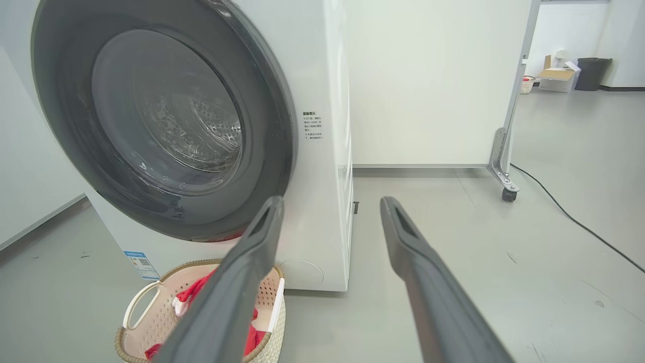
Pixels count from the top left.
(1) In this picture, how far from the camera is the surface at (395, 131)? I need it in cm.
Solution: Around 100.4 centimeters.
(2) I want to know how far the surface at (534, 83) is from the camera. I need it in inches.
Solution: Somewhere near 104.8 inches.
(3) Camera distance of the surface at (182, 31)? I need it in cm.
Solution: Depth: 32.2 centimeters.
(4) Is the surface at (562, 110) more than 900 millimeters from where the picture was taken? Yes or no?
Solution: yes
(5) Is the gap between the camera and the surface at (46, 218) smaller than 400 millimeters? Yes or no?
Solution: no
